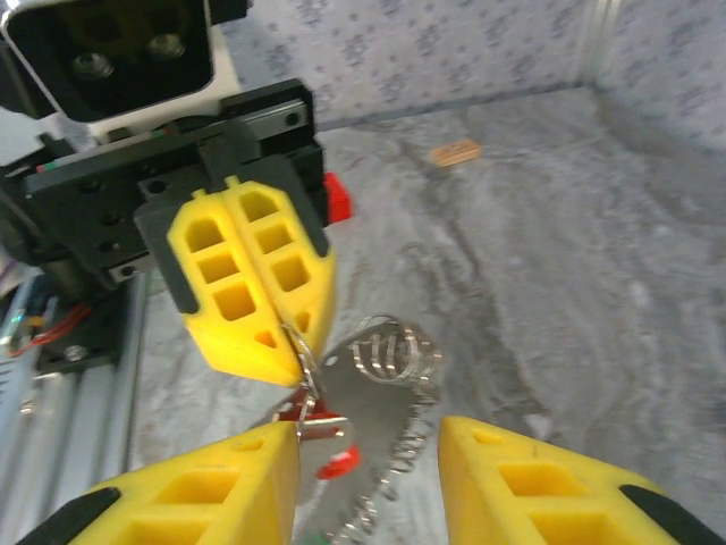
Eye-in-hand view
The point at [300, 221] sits 14.2 centimetres from the camera.
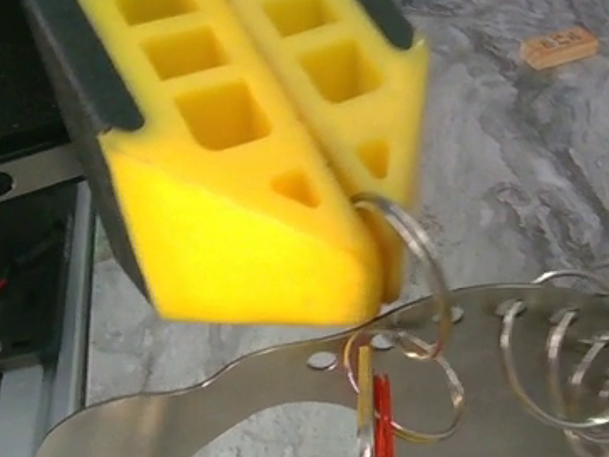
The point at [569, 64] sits 55.0 centimetres from the camera.
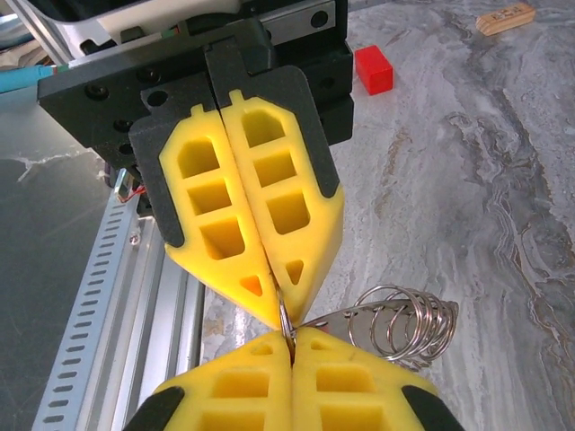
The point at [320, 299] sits 28.9 centimetres from the camera.
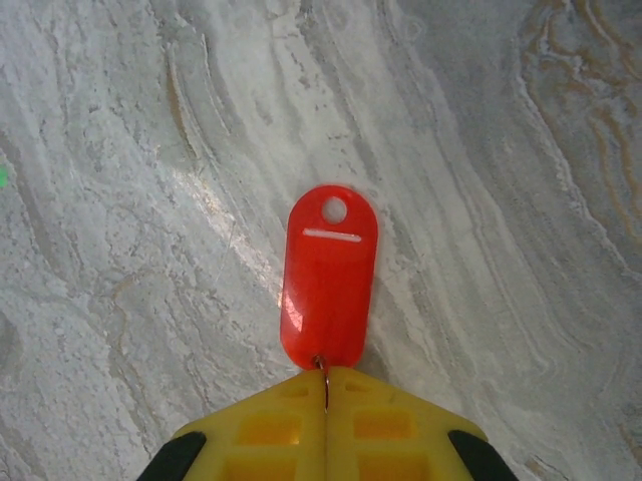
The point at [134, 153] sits 10.5 centimetres from the camera.
